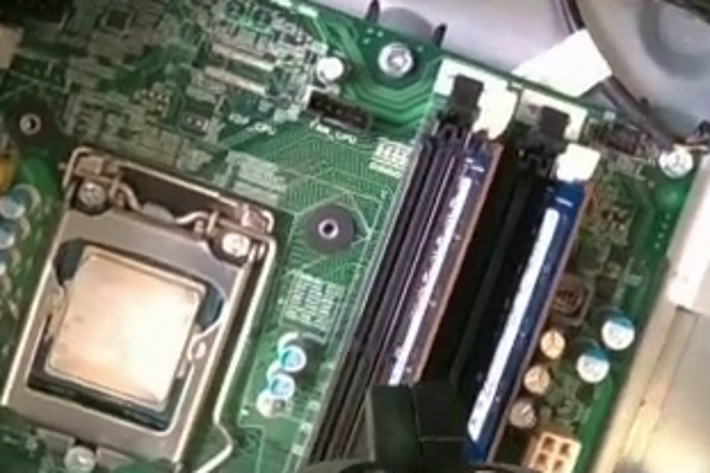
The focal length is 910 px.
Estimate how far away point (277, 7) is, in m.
0.214
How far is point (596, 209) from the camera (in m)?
0.220
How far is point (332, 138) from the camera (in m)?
0.216
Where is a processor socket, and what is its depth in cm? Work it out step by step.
Location: (151, 286)
Edge pixels: (102, 447), (181, 179)
Size in the image = sqrt((181 - 102)^2 + (447 - 179)^2) = 279 px
True size ≈ 6.7 cm
Distance from the camera = focal length * true size / size in the image = 910 * 6.7 / 279 = 21.9 cm
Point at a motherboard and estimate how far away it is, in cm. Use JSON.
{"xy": [81, 225], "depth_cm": 21.2}
